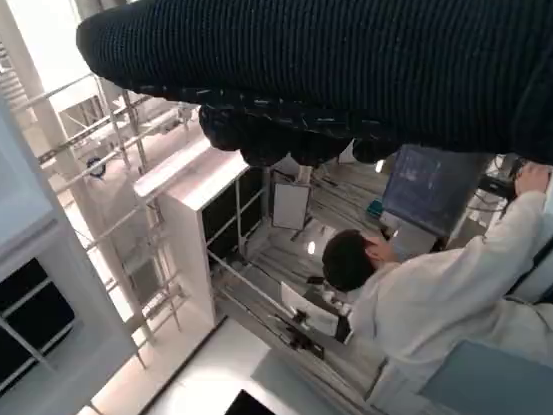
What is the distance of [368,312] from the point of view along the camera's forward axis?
1141 mm

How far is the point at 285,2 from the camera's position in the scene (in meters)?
0.064

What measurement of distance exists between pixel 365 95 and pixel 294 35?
0.015 m

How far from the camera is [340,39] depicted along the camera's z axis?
0.062 m

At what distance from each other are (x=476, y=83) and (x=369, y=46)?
0.053ft

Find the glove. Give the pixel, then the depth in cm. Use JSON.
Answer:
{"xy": [366, 55], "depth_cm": 6.1}

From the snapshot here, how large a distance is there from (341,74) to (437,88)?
15 millimetres

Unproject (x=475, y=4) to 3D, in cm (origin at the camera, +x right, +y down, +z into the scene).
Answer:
(2.7, -2.7, 5.4)

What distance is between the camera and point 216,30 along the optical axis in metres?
0.070

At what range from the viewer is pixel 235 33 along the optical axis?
0.068 meters

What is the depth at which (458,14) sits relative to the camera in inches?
2.19

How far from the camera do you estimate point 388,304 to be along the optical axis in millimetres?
1094

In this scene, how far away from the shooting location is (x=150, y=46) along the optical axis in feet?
0.253

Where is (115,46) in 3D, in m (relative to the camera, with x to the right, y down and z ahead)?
(-0.033, -0.033, 0.081)
